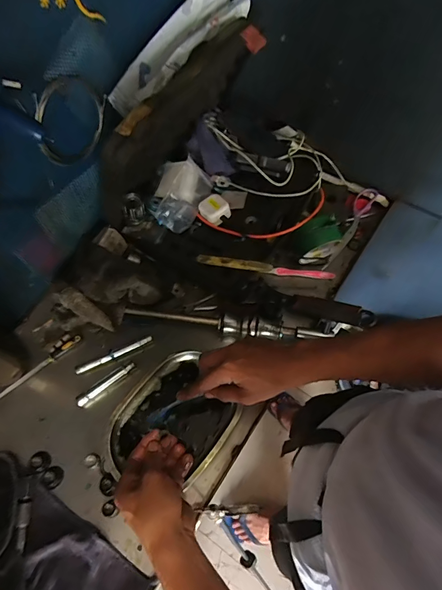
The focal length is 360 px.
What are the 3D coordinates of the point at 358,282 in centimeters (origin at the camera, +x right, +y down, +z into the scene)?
(36.7, -3.4, 94.9)

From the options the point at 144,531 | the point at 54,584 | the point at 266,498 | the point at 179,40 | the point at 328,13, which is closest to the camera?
the point at 144,531

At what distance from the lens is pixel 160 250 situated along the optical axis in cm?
62.4

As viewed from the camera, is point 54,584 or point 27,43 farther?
point 54,584

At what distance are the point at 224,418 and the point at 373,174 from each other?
1.782 feet

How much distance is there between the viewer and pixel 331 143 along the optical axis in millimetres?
695

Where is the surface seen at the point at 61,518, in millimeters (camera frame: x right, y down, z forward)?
(-218, 305, 486)

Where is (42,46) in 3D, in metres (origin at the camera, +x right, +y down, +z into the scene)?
(-0.209, -0.292, 0.418)

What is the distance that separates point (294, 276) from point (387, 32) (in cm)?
38.1

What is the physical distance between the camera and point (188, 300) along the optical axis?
2.113ft

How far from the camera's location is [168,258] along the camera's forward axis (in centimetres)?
61.4

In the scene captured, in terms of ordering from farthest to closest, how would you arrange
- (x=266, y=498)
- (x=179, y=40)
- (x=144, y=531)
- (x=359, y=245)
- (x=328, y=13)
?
(x=266, y=498)
(x=359, y=245)
(x=179, y=40)
(x=328, y=13)
(x=144, y=531)

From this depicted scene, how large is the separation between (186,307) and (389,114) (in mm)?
481

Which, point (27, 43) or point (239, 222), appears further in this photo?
point (239, 222)

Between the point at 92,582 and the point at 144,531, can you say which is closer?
the point at 144,531

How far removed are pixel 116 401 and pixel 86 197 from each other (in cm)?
34.4

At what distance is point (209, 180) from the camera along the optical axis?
645 millimetres

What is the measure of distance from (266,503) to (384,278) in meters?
0.873

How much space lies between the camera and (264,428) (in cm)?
130.7

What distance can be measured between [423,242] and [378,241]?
92 mm

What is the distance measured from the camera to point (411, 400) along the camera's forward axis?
1.509ft

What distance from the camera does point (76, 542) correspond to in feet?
1.558

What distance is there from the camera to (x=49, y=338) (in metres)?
0.602
